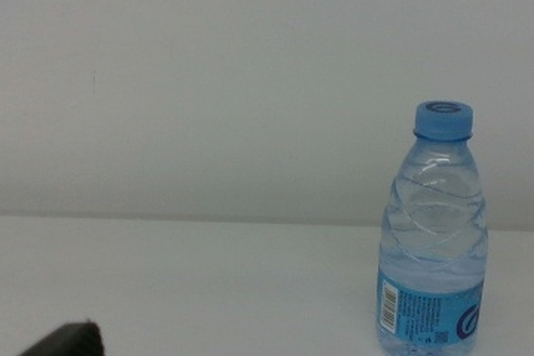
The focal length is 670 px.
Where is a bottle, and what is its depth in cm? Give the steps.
Position in the image: (433, 246)
Opposite edges: (384, 232), (487, 239)
Span in pixels = sqrt((487 - 384)^2 + (239 - 232)^2) = 103 px
True span: about 6.0 cm
Depth = focal length * true span / span in pixels = 670 * 6.0 / 103 = 39.0 cm
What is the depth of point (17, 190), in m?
0.669
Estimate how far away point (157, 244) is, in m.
0.584
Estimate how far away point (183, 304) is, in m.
0.499
